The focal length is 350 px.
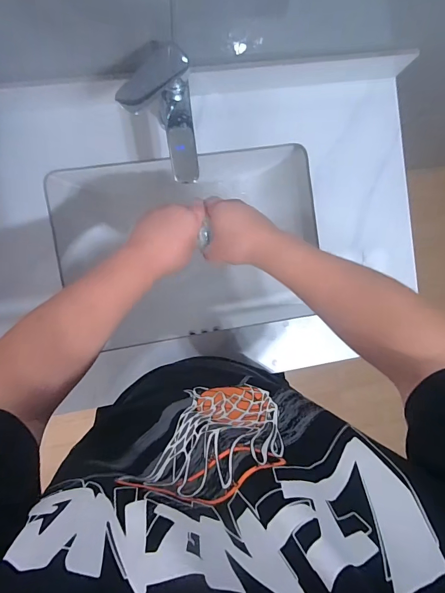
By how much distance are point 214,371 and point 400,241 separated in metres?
0.417

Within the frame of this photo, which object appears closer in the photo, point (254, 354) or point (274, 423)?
point (274, 423)

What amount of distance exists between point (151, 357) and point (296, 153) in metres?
0.442

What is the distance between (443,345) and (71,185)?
0.615 m

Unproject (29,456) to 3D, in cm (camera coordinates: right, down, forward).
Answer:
(-16.5, 13.6, 29.7)

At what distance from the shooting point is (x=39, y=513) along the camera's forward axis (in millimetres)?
232

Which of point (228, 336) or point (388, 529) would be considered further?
point (228, 336)

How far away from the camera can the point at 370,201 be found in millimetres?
621

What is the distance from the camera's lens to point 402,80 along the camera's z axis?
205.1 cm

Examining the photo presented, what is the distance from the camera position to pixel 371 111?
0.606 metres

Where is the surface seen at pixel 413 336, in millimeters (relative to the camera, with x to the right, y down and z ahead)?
(175, 37, 320)

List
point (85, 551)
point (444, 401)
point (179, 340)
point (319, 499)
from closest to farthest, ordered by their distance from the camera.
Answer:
point (85, 551), point (319, 499), point (444, 401), point (179, 340)

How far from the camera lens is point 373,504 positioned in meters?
0.231

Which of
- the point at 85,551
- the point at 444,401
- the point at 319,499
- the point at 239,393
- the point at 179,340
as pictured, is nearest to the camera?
the point at 85,551

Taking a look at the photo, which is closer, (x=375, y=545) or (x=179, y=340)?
(x=375, y=545)

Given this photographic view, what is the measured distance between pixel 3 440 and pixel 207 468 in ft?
0.548

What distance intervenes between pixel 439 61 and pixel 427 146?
1.452 feet

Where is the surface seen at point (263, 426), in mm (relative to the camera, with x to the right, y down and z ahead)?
(38, 121, 322)

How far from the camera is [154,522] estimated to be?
223 mm

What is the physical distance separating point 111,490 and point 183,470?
66 mm

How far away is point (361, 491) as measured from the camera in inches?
9.56

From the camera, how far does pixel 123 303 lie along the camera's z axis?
384 millimetres

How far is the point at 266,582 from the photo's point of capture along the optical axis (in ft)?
0.647
